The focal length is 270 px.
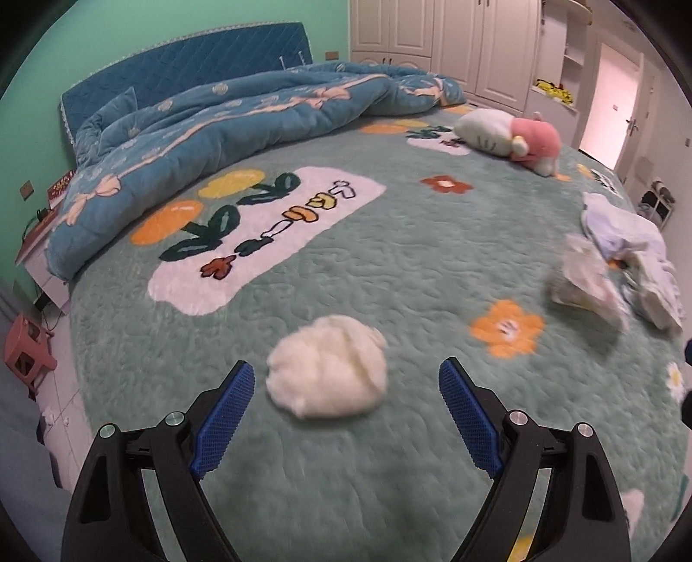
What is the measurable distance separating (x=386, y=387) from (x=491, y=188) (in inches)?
15.77

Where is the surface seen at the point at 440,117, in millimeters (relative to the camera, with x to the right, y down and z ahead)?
(338, -633, 735)

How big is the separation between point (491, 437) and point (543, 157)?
2.117 ft

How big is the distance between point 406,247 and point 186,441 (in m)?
0.27

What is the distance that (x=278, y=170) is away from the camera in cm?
40.9

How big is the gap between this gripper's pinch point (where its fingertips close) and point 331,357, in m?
0.04

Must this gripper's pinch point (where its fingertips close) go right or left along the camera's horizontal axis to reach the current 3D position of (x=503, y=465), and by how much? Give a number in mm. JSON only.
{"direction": "right", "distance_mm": 46}

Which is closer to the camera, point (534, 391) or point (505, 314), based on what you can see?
point (534, 391)

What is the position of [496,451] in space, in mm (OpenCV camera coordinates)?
(46, 46, 61)

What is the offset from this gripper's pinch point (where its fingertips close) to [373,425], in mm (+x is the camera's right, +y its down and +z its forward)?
(20, 53, 38)

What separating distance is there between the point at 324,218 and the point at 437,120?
71.3 centimetres

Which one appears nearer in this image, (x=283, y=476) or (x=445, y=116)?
(x=283, y=476)

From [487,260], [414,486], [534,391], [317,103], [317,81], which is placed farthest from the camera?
[317,81]

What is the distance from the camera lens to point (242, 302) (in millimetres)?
236

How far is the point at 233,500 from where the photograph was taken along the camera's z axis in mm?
131

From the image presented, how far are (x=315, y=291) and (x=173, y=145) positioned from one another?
16.68 inches

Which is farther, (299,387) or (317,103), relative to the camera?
(317,103)

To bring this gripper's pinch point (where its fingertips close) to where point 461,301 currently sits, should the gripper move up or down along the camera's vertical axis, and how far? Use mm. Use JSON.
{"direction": "up", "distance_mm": 31}

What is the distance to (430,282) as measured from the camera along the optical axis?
0.25 m

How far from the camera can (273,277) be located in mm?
256

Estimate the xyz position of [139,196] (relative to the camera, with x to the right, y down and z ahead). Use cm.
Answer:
(-34.4, -17.1, 32.4)

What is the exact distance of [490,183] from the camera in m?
0.40

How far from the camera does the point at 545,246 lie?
0.944 ft

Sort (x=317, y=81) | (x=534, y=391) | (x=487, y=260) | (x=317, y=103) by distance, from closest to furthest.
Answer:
1. (x=534, y=391)
2. (x=487, y=260)
3. (x=317, y=103)
4. (x=317, y=81)

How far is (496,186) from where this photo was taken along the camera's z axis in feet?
1.29

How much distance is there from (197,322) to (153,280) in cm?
11.1

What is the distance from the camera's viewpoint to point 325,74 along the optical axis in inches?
31.69
